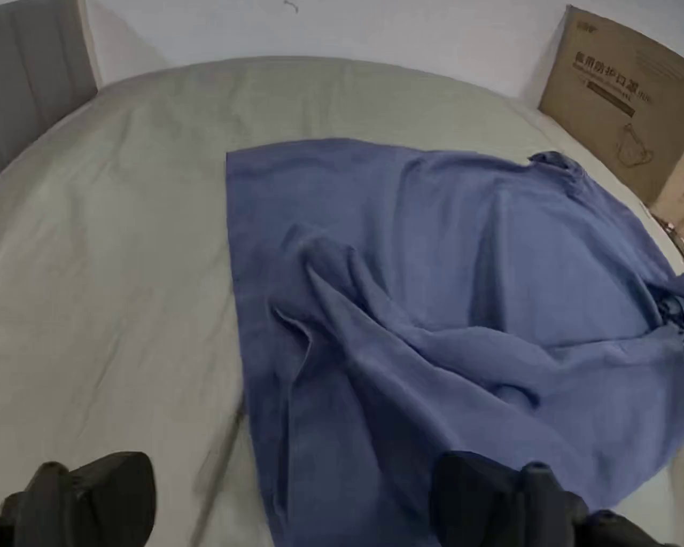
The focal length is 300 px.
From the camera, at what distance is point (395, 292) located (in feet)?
0.566

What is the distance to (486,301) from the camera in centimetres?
18.5

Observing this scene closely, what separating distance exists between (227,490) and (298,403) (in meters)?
0.049

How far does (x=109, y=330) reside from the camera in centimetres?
13.1

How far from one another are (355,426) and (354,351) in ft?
0.112

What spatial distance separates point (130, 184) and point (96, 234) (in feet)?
0.226

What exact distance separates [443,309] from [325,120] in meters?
0.282

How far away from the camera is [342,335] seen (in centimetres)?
14.3

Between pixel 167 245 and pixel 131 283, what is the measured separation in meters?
0.036

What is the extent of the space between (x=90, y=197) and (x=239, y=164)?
0.474 feet

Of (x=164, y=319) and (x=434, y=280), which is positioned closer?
(x=164, y=319)

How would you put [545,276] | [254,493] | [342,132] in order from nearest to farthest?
1. [254,493]
2. [545,276]
3. [342,132]

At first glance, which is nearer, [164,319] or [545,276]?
[164,319]

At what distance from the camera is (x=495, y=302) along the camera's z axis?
18.4 centimetres

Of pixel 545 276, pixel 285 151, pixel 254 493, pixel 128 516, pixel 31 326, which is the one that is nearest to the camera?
pixel 128 516

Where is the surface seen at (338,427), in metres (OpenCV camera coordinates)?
(0.000, 0.065, 0.118)

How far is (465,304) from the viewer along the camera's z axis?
0.181m

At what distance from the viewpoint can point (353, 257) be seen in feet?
0.597

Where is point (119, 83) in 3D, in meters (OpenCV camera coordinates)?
(-0.590, -0.586, 0.607)

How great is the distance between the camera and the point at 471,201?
0.260m

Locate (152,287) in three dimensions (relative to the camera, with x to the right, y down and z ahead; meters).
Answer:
(-0.110, 0.005, 0.154)

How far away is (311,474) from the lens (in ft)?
0.332

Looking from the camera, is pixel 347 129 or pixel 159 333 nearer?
pixel 159 333
